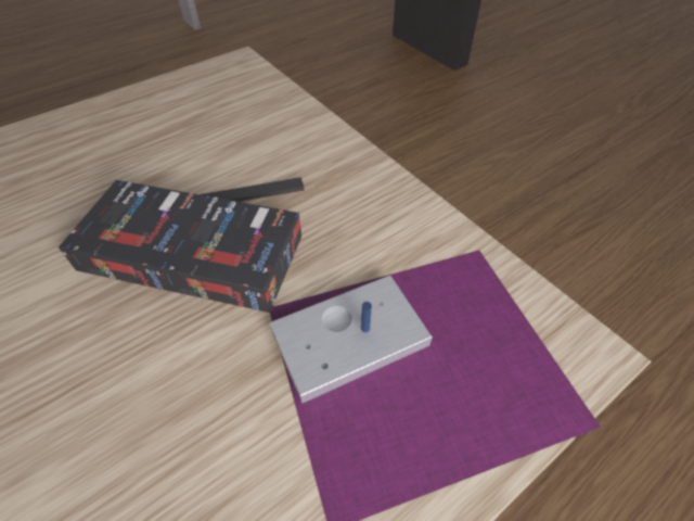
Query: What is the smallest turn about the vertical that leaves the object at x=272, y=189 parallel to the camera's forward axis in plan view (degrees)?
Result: 75
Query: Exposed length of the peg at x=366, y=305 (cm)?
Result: 4.6
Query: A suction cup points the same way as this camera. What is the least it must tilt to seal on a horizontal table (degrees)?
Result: 39
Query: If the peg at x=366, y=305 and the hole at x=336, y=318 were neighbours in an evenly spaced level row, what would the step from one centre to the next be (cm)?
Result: 3.4
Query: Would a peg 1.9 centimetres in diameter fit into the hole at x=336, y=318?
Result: yes
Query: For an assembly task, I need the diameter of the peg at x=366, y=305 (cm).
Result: 1.0
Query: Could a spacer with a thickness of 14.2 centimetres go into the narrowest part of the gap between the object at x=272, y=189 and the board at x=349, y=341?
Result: yes
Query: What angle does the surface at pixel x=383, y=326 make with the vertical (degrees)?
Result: 90
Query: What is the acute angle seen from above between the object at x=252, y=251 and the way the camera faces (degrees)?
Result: 76
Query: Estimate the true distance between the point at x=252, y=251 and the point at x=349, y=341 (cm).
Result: 15.6
